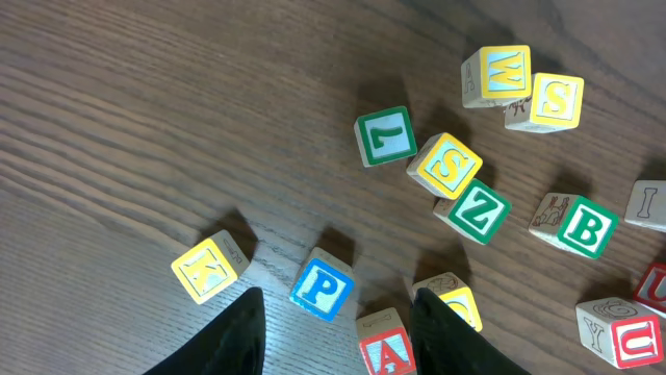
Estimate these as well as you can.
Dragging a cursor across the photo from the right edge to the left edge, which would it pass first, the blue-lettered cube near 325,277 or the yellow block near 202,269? The blue-lettered cube.
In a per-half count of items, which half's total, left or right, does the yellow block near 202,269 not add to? Right.
